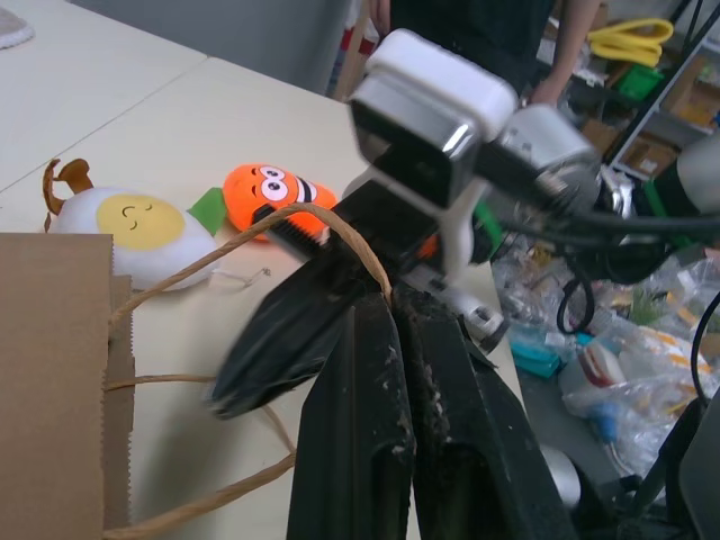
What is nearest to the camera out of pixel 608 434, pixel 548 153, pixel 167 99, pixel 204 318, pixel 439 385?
pixel 439 385

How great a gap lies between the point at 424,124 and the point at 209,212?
24.8cm

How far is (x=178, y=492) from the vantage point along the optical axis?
20.4 cm

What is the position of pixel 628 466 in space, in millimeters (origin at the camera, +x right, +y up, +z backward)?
(582, -424, -947)

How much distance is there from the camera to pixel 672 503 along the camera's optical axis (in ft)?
0.994

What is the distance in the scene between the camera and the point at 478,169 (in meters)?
0.162

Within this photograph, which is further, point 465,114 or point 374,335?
point 465,114

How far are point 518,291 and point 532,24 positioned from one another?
614 mm

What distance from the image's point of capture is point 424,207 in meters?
0.162

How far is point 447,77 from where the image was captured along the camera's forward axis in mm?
125

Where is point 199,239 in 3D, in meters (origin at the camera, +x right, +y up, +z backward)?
(-0.100, 0.020, -0.276)

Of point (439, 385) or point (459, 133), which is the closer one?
point (439, 385)

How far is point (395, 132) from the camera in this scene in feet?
0.426

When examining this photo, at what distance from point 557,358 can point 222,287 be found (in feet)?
3.104

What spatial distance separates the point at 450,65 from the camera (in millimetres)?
127

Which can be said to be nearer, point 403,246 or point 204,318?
point 403,246

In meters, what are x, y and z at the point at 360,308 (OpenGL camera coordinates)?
(0.000, -0.007, -0.081)

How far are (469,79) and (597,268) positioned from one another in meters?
0.219

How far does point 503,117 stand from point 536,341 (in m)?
1.027

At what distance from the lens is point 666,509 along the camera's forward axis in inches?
12.36

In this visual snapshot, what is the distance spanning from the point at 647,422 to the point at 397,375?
3.675 ft

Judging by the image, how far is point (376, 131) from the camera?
13.6 centimetres

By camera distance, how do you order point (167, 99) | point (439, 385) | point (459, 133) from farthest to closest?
point (167, 99), point (459, 133), point (439, 385)
